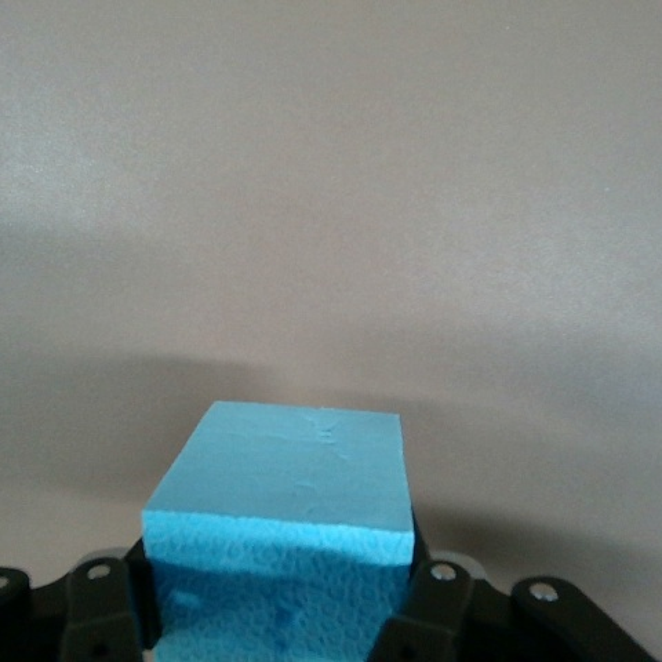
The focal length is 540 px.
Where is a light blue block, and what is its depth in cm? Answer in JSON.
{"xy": [279, 534], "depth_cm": 11.4}
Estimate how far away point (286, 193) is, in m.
0.25
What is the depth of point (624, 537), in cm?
28.6
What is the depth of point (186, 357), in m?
0.26
